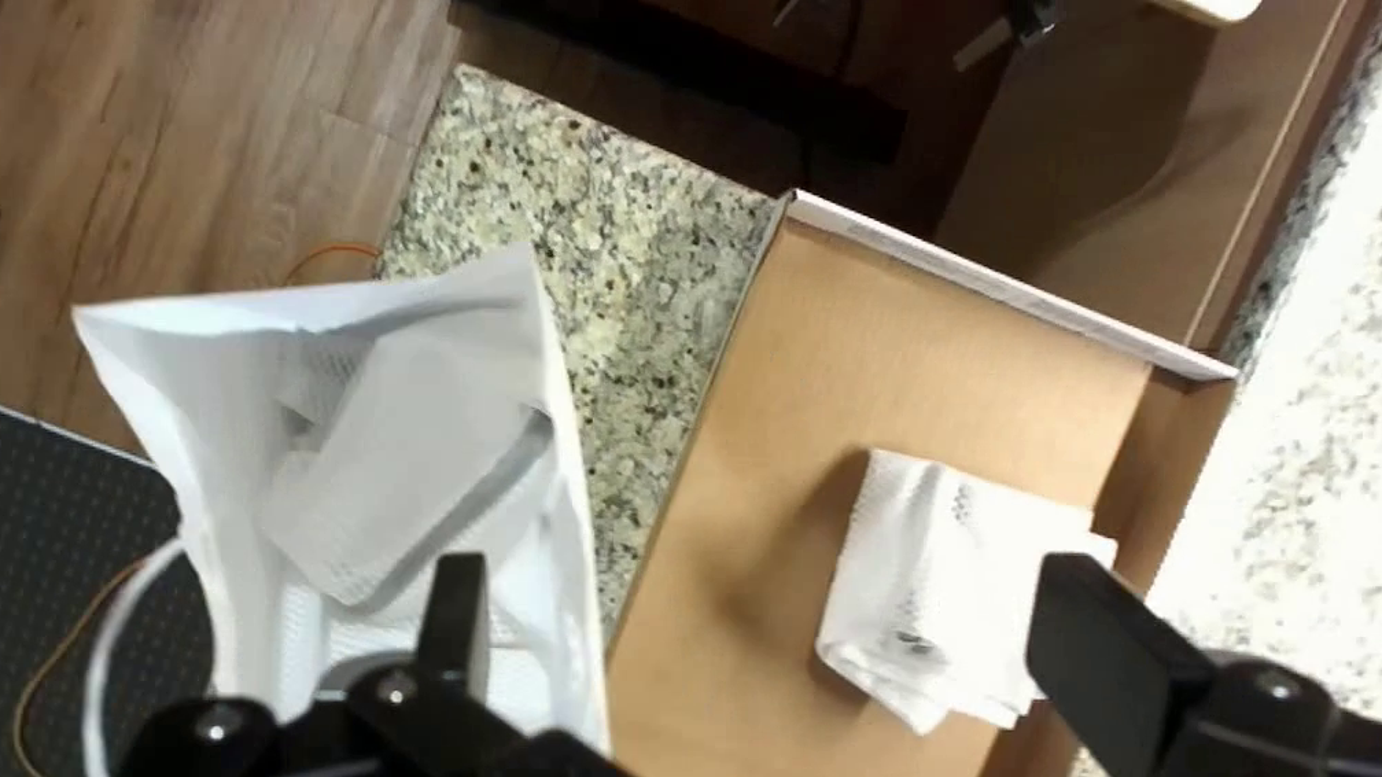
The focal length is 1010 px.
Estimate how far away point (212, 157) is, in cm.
140.3
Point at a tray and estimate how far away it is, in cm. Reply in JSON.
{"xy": [750, 439], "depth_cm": 66.6}
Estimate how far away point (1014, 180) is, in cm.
125.9
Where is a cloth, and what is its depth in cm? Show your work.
Location: (935, 590)
Edge pixels: (918, 735), (998, 485)
Span in the image = √((998 - 918)² + (735 - 485)²) = 262 px
Physical span ≈ 16.7 cm
Depth = focal length × physical span / span in the image = 1010 × 16.7 / 262 = 64.4 cm
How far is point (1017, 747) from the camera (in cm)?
71.3
